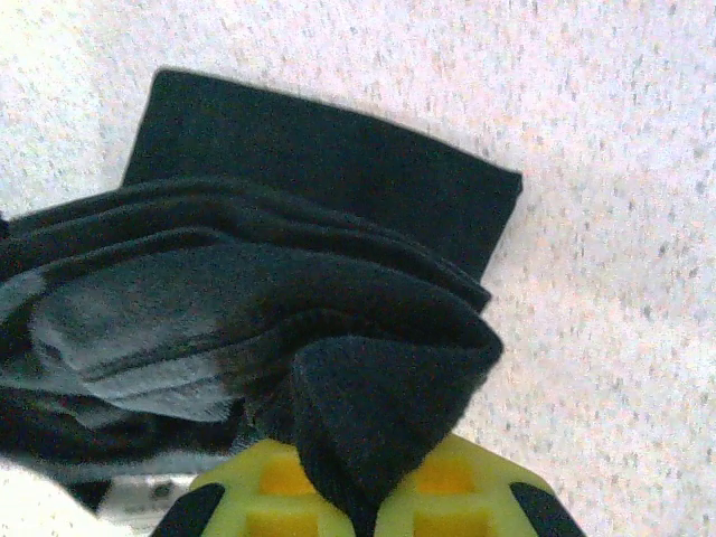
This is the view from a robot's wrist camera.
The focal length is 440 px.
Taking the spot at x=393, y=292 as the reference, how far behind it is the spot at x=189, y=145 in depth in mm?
187mm farther.
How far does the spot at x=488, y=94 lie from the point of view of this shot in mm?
I'd say 245mm.
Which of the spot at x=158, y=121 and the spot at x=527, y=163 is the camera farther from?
The spot at x=158, y=121 is the farther one.
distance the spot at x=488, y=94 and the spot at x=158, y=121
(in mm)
My estimate is 215mm.
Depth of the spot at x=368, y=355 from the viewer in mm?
Looks like 76mm.
